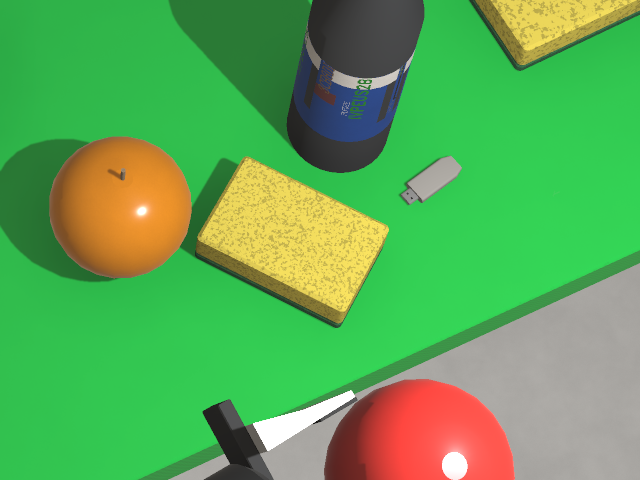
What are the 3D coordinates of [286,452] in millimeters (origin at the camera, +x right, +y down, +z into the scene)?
(-33, 207, 2181)

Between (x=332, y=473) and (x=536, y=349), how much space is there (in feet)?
4.553

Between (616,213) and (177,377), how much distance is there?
10.94 inches

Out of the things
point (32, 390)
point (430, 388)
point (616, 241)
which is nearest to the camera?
point (430, 388)

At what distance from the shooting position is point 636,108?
1.343 m

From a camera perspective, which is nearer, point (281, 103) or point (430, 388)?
point (430, 388)

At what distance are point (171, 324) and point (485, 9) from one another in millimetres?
276

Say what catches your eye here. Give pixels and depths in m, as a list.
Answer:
- sponge (291, 241): 1.251 m

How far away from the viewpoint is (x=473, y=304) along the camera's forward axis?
127.7 cm

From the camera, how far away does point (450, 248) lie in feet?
4.233

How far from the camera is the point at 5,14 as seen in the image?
1.320 meters

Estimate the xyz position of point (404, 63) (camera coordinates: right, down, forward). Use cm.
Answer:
(4.5, -9.5, 120.3)

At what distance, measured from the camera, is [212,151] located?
1299 mm

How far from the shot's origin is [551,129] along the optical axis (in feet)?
4.364

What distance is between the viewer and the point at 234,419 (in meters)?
0.871

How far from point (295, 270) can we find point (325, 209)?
4.2 cm

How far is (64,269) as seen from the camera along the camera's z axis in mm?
1257

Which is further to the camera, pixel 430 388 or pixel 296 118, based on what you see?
pixel 296 118
